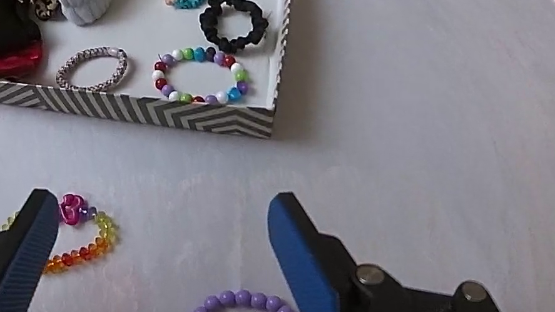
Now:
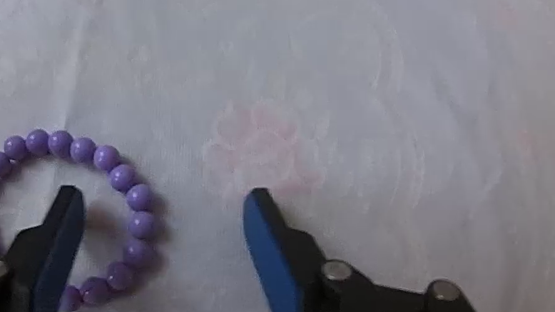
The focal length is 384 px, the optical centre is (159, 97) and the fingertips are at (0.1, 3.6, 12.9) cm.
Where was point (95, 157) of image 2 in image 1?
[267, 303]
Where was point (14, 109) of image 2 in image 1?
[202, 278]
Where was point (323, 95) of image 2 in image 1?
[395, 249]
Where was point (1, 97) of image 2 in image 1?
[189, 272]
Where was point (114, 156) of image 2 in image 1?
[279, 302]
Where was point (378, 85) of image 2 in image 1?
[428, 234]
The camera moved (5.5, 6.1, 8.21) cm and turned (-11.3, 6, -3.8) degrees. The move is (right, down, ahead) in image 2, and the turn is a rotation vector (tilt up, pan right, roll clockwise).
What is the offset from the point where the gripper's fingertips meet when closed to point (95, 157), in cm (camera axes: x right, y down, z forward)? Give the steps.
Match in image 1: (267, 303)
Lens distortion: too large to triangulate
Depth by eye ≈ 13.1 cm
Right of the camera = (x − centre x) × depth / focal length = (95 − 159) × 13.1 / 384 = -2.2 cm
Down from the camera = (y − centre y) × depth / focal length = (157 − 97) × 13.1 / 384 = 2.0 cm
Offset = (right, down, depth) − fingertips = (-2.2, 2.0, 13.1) − (0.1, 3.6, 12.9) = (-2.3, -1.6, 0.2) cm
Between the fingers? maybe
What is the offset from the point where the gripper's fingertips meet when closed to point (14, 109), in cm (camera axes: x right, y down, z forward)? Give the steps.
Match in image 1: (202, 278)
Lens distortion: too large to triangulate
Depth by eye ≈ 14.8 cm
Right of the camera ≈ -5.9 cm
Down from the camera ≈ 0.5 cm
Offset = (right, down, depth) − fingertips = (-5.9, 0.5, 14.8) − (0.1, 3.6, 12.9) = (-6.0, -3.1, 1.9) cm
Between the fingers? no
